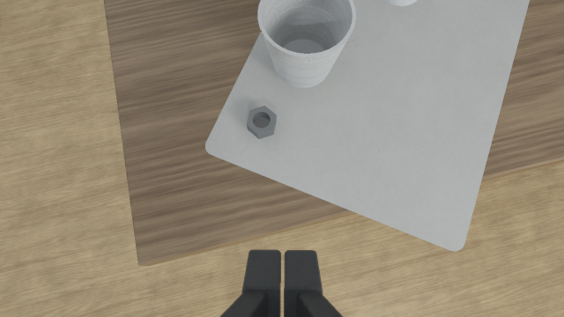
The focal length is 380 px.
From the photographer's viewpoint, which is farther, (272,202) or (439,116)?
(439,116)

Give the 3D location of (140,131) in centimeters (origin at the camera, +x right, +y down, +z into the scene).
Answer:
(-13.6, -2.6, 36.5)

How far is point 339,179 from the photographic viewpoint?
13.74 inches

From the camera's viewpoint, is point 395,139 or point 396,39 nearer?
point 395,139

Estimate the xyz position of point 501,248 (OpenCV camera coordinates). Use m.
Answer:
(0.652, 0.268, 1.122)

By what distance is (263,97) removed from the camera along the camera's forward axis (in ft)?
1.226

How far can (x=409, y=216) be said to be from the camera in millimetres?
339

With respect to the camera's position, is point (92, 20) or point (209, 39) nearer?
point (209, 39)

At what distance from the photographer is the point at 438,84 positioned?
0.376 m

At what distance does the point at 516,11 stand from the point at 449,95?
12.9 centimetres

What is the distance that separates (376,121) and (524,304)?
1.034 meters

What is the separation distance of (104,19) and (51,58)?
0.228m

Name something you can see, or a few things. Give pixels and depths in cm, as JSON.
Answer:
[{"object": "cup", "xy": [305, 36], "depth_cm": 38.5}, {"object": "nut", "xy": [260, 114], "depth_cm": 35.9}]

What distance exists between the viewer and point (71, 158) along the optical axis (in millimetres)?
1213

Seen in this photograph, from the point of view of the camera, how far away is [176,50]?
15.37 inches

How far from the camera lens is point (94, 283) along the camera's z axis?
1.102 m

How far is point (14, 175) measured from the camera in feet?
3.932

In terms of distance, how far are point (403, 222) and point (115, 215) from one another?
1.036m
